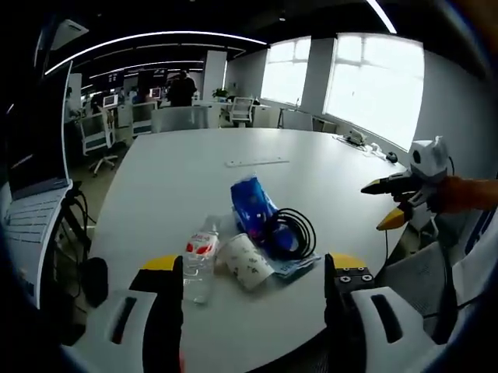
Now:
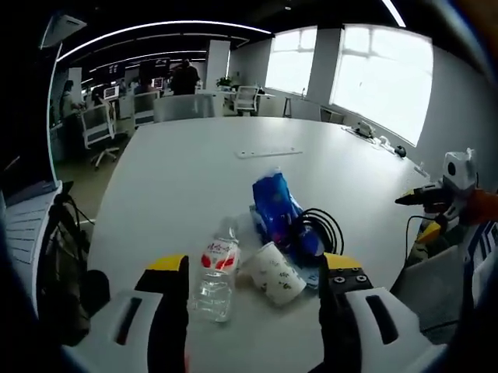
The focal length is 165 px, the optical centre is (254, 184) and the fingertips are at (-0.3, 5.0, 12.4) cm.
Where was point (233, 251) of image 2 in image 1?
[212, 240]
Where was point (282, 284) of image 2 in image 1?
[250, 268]
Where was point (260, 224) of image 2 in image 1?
[240, 223]
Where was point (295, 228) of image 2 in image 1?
[269, 225]
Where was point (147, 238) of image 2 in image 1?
[143, 235]
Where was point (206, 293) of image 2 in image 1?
[188, 276]
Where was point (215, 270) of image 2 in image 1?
[196, 255]
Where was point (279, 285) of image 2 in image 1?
[248, 269]
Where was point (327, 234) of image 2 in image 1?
[302, 231]
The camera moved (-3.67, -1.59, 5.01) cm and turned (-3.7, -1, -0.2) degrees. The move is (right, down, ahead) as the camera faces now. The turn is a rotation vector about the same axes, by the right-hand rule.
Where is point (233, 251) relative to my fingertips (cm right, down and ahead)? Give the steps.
In image 1: (212, 240)
Lens distortion: small
With the camera's turn undone = (212, 240) rotated by (3.7, 1, 0.2) degrees = (216, 228)
Parallax in y = 228 − 251 = -23 px
Pixels from centre = 228 − 184 = 44 px
Depth = (focal length × move down − pixels from centre × move ahead) / parallax = (165 × (-1.59) − 44 × 5.01) / (-23) = (-262.35 − 220.44) / (-23) = -482.79 / (-23) = 21.0 cm
Right of the camera ≈ -2.8 cm
Down from the camera ≈ 9.0 cm
Offset = (right, down, depth) − fingertips = (-2.8, 9.0, 21.0) − (-0.3, 5.0, 12.4) = (-2.5, 4.0, 8.6) cm
Between the fingers? no
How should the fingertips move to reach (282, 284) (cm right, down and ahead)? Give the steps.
In image 1: (250, 268)
Lens distortion: too large to triangulate
Depth by eye ≈ 17.8 cm
Right of the camera ≈ 3.5 cm
Down from the camera ≈ 12.5 cm
Offset = (right, down, depth) − fingertips = (3.5, 12.5, 17.8) − (-0.3, 5.0, 12.4) = (3.8, 7.5, 5.4) cm
Between the fingers? no
